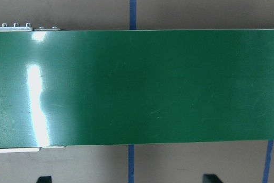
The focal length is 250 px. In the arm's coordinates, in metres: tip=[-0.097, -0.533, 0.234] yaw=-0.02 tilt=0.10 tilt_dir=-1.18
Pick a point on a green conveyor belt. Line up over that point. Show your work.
Green conveyor belt: at (136, 86)
Spot straight below the gripper: (110, 111)
Error right in the picture ≈ 0.034 m
Error up in the picture ≈ 0.033 m
Picture right, in the arm's axes = (cos(yaw), sin(yaw)) = (cos(-0.02), sin(-0.02)) = (1.000, -0.020)
Picture up, in the arm's axes = (-sin(yaw), cos(yaw)) = (0.020, 1.000)
Move = error right · picture right + error up · picture up = 0.034 · (1.000, -0.020) + 0.033 · (0.020, 1.000) = (0.035, 0.032) m
Goal = tip + move = (-0.097, -0.533) + (0.035, 0.032) = (-0.062, -0.501) m
Distance to move = √(0.035² + 0.032²) = 0.047 m
Lined up before the move (within 0.02 m)? 0.047 ≥ 0.02, so no
